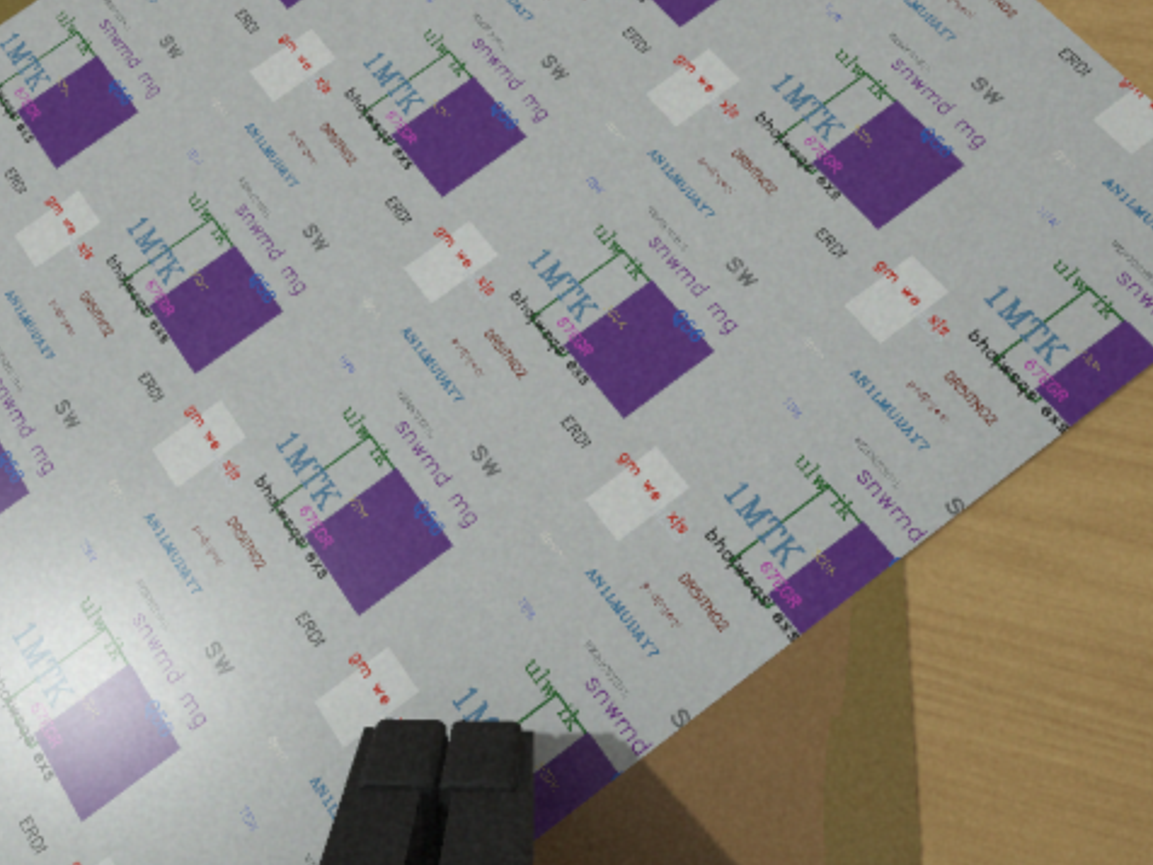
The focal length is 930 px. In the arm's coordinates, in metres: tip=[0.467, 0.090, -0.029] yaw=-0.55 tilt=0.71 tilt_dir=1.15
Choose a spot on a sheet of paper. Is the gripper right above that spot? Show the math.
Sheet of paper: at (396, 413)
Where the gripper would land if lowered straight down: (467, 783)
Gap right in the picture ~ -0.017 m
Gap up in the picture ~ 0.067 m
Picture right, in the arm's axes = (cos(yaw), sin(yaw)) = (cos(-0.55), sin(-0.55)) = (0.853, -0.523)
Picture up, in the arm's axes = (-sin(yaw), cos(yaw)) = (0.523, 0.853)
Move = gap right * picture right + gap up * picture up = -0.017 * (0.853, -0.523) + 0.067 * (0.523, 0.853) = (0.021, 0.066) m
Target = tip + move = (0.467, 0.090) + (0.021, 0.066) = (0.488, 0.156) m
Distance to move = sqrt(0.021**2 + 0.066**2) = 0.069 m
Lined up (within 0.02 m)? 0.069 >= 0.02, so no
